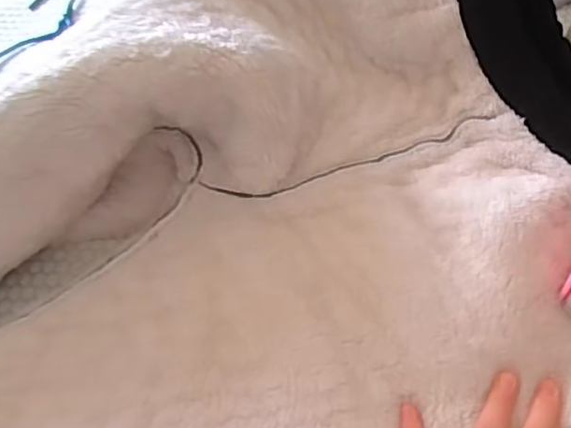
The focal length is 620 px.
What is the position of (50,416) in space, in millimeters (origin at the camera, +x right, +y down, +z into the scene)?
(-129, 112, 380)

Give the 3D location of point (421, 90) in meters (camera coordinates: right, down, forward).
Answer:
(0.109, -0.099, 0.485)

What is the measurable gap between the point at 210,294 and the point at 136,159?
0.463 feet

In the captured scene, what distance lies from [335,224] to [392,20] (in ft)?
0.539

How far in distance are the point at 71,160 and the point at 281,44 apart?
0.561 ft

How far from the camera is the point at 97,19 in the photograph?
42.7 cm

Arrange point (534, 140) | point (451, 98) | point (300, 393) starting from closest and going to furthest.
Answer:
1. point (300, 393)
2. point (534, 140)
3. point (451, 98)

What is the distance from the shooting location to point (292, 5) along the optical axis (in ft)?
1.631

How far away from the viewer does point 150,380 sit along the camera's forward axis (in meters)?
0.387

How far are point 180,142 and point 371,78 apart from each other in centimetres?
15.9

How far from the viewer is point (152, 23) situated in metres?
0.418

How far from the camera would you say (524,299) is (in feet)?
1.260

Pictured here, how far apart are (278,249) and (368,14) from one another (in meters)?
0.194

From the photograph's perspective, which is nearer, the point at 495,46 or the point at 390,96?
the point at 495,46

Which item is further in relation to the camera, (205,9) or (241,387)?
(205,9)

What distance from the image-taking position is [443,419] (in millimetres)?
371

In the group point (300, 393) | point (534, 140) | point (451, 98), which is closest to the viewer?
point (300, 393)

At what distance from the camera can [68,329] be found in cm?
40.9

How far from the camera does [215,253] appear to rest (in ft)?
1.406

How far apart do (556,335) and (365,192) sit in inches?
6.30

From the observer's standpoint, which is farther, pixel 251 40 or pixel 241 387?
pixel 251 40

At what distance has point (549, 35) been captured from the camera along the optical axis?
448 mm

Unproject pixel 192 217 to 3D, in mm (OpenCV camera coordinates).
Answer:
(-63, 1, 449)
